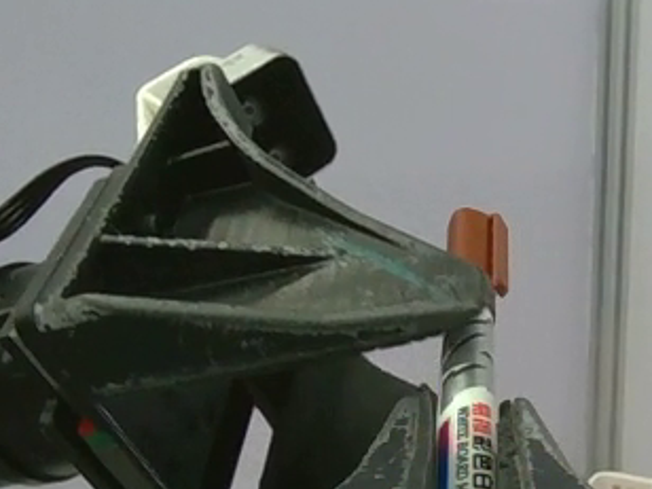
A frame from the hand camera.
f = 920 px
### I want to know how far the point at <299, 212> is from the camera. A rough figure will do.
0.21 metres

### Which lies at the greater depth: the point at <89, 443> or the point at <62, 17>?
the point at <62, 17>

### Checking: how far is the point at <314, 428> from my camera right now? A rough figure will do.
0.24 metres

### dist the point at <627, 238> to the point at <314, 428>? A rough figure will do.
0.80 metres

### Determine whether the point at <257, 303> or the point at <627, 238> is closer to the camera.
the point at <257, 303>

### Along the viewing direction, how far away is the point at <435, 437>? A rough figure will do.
0.12 metres

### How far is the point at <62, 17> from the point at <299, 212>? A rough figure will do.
0.57 metres

